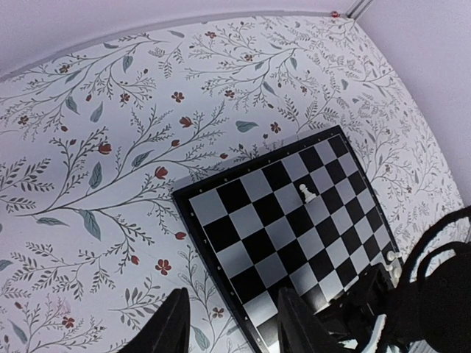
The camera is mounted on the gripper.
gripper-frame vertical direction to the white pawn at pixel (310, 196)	down
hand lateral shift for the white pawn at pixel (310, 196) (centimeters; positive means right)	9.7
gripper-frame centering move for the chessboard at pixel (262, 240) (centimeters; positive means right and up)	3.2, -10.0
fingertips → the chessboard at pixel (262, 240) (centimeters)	18.5
